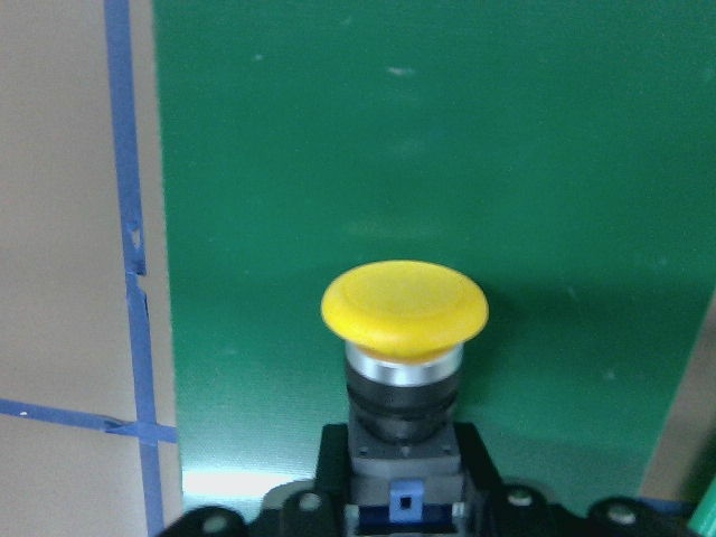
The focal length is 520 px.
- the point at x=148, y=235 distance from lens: 22.6 centimetres
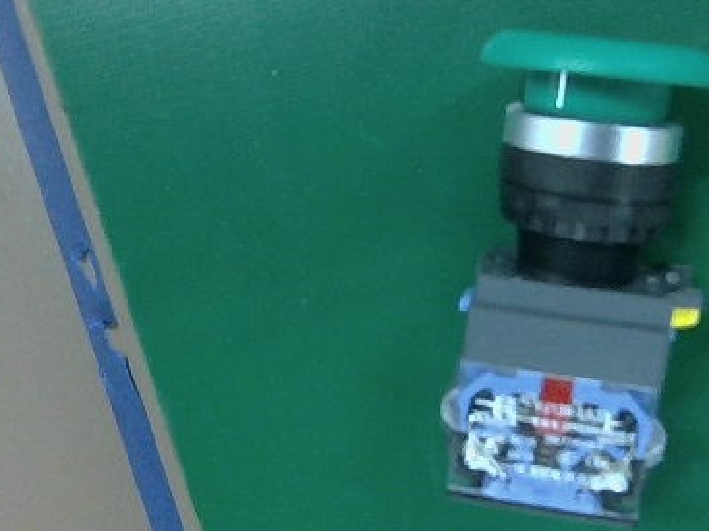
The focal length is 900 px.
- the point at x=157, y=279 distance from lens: 18.1 centimetres
